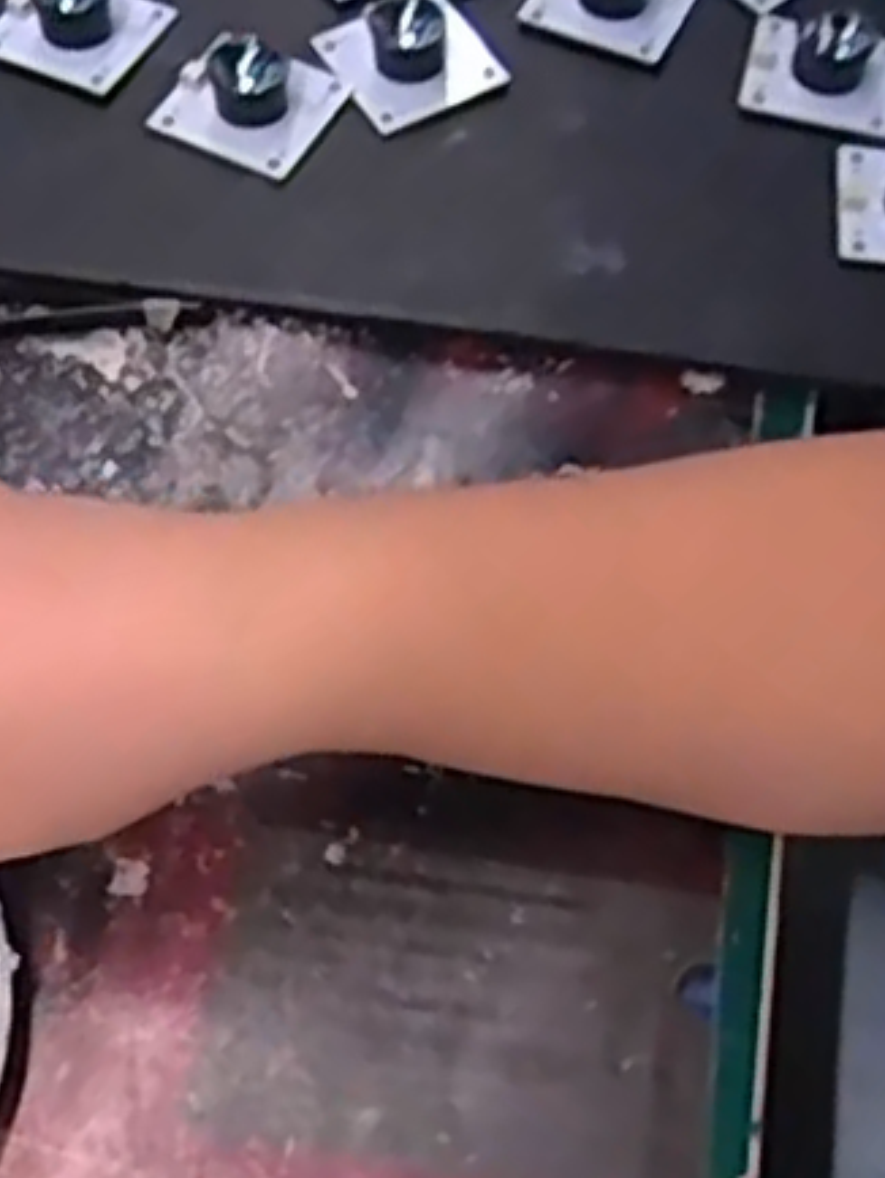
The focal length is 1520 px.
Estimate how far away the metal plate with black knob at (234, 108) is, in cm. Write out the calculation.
Edges: (180, 70), (318, 140)
Real size ≈ 4.3 cm
Apparent size = √((318 - 180)² + (140 - 70)²) = 155 px
Depth = focal length · real size / apparent size = 1520 · 4.3 / 155 = 42.2 cm
